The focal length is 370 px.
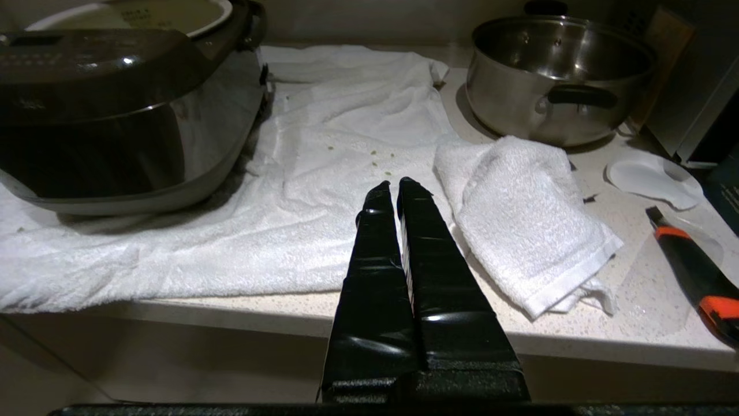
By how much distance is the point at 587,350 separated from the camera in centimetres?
34.7

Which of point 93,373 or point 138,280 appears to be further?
point 93,373

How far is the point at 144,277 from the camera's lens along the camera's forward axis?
37.2cm

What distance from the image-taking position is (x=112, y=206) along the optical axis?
14.85 inches

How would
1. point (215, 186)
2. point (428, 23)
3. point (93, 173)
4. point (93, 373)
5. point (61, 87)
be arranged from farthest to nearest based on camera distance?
point (428, 23) → point (93, 373) → point (215, 186) → point (93, 173) → point (61, 87)

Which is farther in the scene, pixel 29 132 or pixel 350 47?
pixel 350 47

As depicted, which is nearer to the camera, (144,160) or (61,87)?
(61,87)

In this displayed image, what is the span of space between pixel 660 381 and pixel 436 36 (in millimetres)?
666

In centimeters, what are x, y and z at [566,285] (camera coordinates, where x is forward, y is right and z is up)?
(35.0, 18.2, -7.2)

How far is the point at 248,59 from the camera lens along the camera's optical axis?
478mm

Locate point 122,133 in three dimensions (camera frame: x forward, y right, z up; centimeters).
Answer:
(32.4, -22.1, 6.7)

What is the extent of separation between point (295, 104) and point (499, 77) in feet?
1.038

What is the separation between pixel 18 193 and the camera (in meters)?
0.370

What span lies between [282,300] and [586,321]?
0.289 m

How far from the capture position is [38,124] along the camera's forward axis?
305 mm

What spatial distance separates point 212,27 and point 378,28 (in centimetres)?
41.7

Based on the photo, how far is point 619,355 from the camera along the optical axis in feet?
1.144

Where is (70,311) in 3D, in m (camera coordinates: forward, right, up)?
(0.361, -0.297, -0.100)

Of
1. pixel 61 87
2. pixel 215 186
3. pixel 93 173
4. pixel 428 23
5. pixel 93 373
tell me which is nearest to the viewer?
pixel 61 87

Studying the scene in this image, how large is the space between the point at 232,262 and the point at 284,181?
130 mm

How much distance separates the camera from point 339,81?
647 mm

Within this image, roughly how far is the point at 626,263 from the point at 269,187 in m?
0.408

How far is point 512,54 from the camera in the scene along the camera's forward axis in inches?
25.13
